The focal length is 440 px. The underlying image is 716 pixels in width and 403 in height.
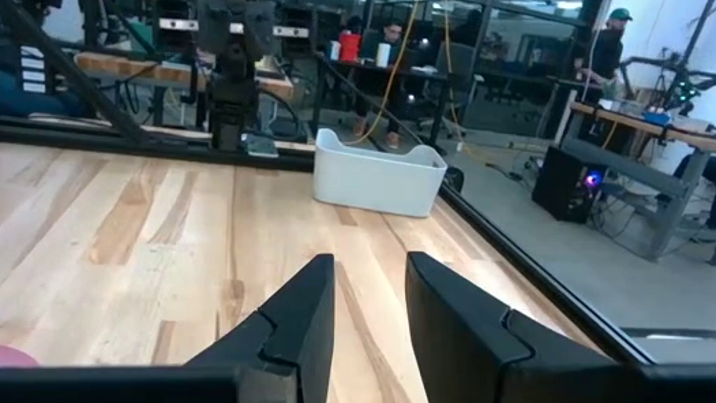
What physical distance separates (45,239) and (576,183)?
3.563m

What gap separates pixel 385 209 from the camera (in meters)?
0.659

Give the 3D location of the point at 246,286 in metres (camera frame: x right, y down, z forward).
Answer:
(-0.107, 0.081, 0.418)

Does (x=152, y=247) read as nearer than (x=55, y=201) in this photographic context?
Yes

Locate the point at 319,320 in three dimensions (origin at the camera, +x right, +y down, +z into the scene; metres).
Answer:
(-0.007, 0.020, 0.075)

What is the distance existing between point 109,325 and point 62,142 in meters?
0.478

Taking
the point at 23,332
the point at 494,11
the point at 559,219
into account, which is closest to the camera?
the point at 23,332

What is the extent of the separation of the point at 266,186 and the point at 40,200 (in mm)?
290

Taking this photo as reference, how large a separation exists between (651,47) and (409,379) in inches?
180.74

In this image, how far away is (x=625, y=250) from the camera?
3.178 meters

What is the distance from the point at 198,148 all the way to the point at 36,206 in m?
0.287

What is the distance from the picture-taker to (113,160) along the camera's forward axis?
662 mm

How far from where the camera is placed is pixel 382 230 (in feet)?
1.989

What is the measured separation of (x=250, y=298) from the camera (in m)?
0.403

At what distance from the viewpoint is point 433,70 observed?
4.591 metres

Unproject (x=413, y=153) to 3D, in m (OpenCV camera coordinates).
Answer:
(0.095, -0.082, 0.768)

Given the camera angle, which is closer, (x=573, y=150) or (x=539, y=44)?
(x=573, y=150)

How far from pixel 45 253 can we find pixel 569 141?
3878 millimetres

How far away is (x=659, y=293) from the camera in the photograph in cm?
264.3

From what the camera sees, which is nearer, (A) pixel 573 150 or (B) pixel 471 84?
(A) pixel 573 150

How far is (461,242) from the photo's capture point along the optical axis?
2.027 feet

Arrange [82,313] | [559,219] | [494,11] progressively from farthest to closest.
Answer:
1. [494,11]
2. [559,219]
3. [82,313]

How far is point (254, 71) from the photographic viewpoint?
0.675m
